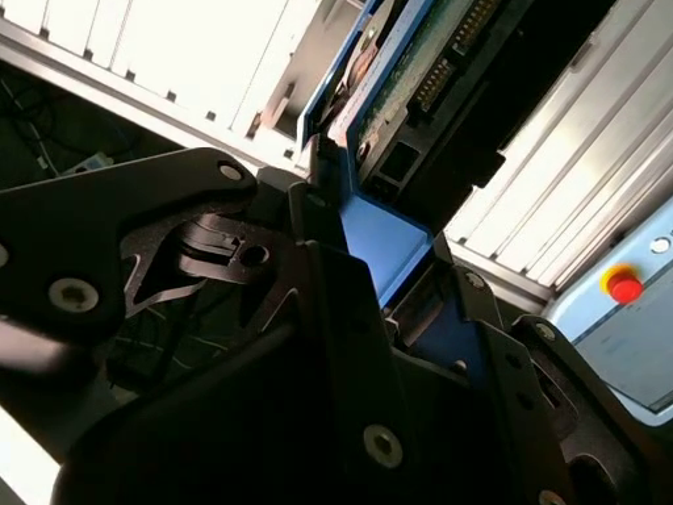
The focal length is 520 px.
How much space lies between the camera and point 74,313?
6.6 cm

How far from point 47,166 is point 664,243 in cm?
147.0

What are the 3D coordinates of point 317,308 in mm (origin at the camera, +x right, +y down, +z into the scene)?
(-3, 9, 85)

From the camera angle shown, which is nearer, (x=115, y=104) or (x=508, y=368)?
(x=508, y=368)

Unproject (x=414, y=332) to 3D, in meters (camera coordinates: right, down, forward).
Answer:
(0.019, 0.019, 0.129)

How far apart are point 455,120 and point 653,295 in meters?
0.509

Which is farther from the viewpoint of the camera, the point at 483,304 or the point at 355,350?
the point at 483,304

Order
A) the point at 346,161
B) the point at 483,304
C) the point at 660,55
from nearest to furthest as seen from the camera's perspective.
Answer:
the point at 483,304 < the point at 346,161 < the point at 660,55

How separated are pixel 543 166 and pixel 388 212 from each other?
1.374 ft

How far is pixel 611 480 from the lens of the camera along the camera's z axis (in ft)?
0.325

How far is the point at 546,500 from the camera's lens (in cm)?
7.4

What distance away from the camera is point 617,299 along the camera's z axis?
51.2 cm

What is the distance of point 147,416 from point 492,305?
85 mm

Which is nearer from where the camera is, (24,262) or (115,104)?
(24,262)

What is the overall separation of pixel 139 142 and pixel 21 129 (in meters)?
0.323

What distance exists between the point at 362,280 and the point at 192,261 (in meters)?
0.036

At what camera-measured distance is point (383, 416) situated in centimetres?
7.2

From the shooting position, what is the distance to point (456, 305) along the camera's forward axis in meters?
0.118

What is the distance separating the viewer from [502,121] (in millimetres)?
119

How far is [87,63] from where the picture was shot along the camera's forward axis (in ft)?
1.485

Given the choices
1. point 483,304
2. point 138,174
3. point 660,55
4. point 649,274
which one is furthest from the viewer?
point 649,274

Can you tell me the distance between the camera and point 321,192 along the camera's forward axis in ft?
0.405

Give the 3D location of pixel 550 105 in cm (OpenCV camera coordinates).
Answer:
(19.3, -13.3, 46.6)
